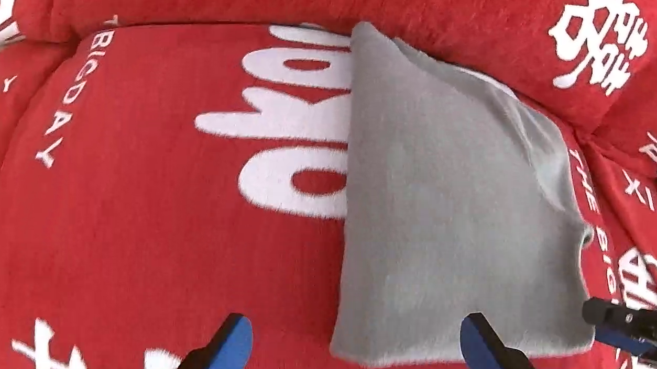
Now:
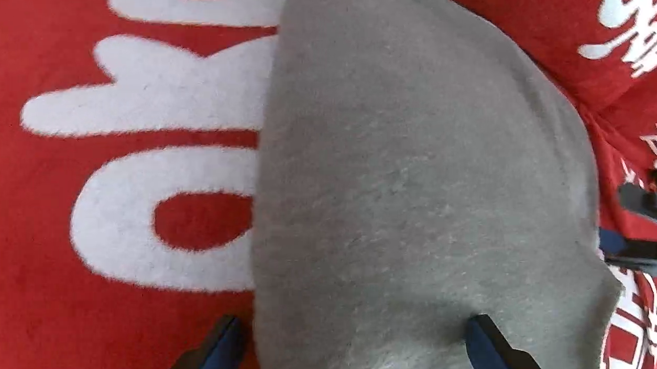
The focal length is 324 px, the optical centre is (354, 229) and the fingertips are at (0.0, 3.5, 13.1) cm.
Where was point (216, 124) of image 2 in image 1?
[323, 138]
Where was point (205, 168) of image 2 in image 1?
[319, 158]
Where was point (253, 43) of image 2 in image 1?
[339, 97]
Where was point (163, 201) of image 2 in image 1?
[297, 171]
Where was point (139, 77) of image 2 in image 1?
[274, 111]
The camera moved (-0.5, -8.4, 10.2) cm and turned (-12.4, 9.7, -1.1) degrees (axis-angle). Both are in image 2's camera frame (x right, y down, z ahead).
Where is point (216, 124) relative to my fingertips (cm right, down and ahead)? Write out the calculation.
Same point in image 1: (323, 138)
Lens distortion: large, but it has little effect on this depth
Corrected for the turn = (323, 138) rotated by (12.4, -9.7, 1.1) degrees = (263, 50)
Parallax in y = 50 - 124 = -74 px
Pixels from centre = 50 - 229 = -179 px
Depth = (focal length * move down - pixels from centre * move ahead) / parallax = (324 * (-8.4) - (-179) * 10.2) / (-74) = (-2721.6 - (-1825.8)) / (-74) = -895.8 / (-74) = 12.1 cm
Right of the camera ~ -5.7 cm
Down from the camera ~ -4.4 cm
Offset = (right, down, depth) - fingertips = (-5.7, -4.4, 12.1) - (0.0, 3.5, 13.1) = (-5.7, -7.9, -1.0) cm
Between the fingers? no
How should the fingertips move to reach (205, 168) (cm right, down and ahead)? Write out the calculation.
Same point in image 1: (319, 158)
Lens distortion: large, but it has little effect on this depth
Corrected for the turn = (319, 158) rotated by (12.4, -9.7, 1.1) degrees = (259, 74)
Parallax in y = 74 - 168 = -94 px
Pixels from centre = 74 - 229 = -155 px
Depth = (focal length * move down - pixels from centre * move ahead) / parallax = (324 * (-8.4) - (-155) * 10.2) / (-94) = (-2721.6 - (-1581)) / (-94) = -1140.6 / (-94) = 12.1 cm
Right of the camera ~ -6.1 cm
Down from the camera ~ -2.5 cm
Offset = (right, down, depth) - fingertips = (-6.1, -2.5, 12.1) - (0.0, 3.5, 13.1) = (-6.1, -6.0, -1.0) cm
Between the fingers? no
